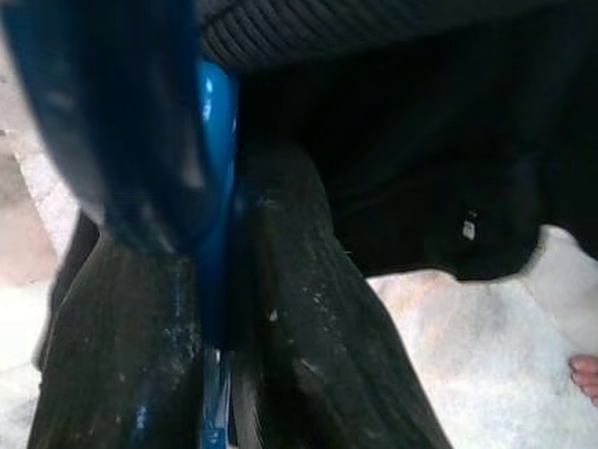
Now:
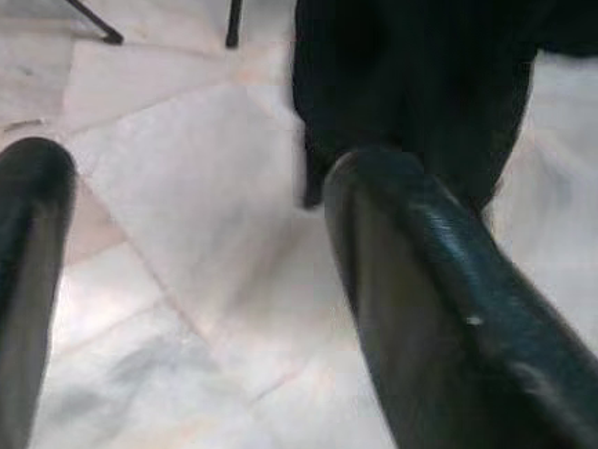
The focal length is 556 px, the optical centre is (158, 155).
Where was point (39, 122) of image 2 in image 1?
[3, 133]
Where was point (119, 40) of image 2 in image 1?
hidden
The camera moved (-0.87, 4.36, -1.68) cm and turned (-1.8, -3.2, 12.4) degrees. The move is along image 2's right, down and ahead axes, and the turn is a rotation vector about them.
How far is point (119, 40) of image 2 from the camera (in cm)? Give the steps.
Match in image 1: hidden, so can't triangulate
Depth: about 103.9 cm
